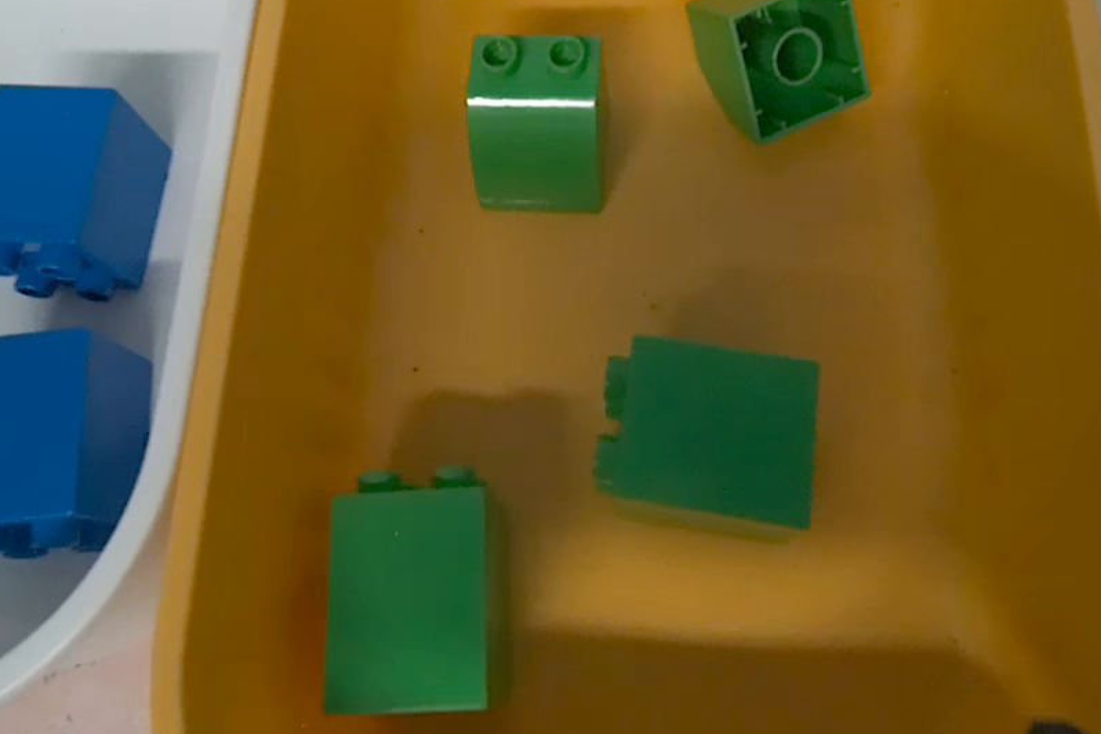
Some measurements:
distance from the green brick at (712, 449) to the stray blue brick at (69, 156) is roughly 163 millimetres
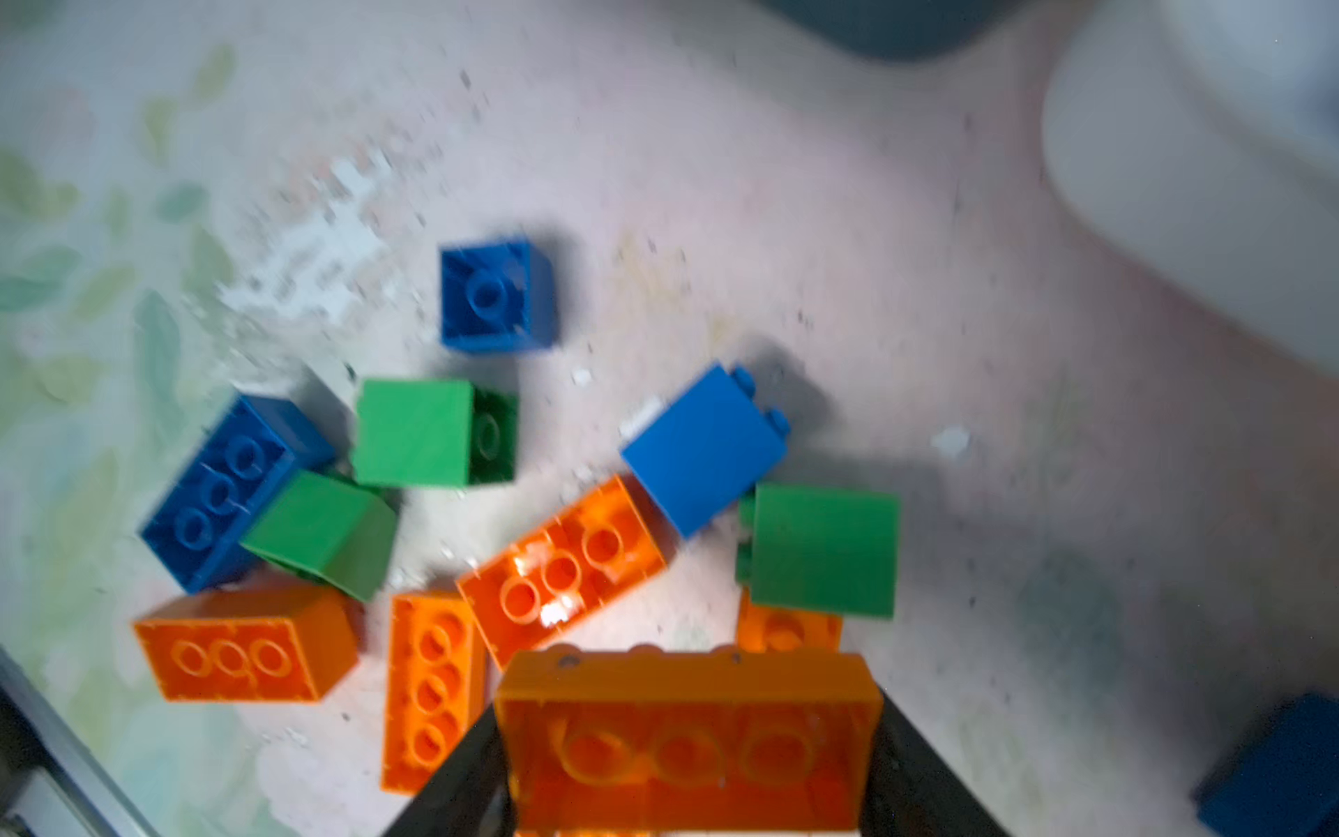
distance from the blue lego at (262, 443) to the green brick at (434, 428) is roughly 78 millimetres
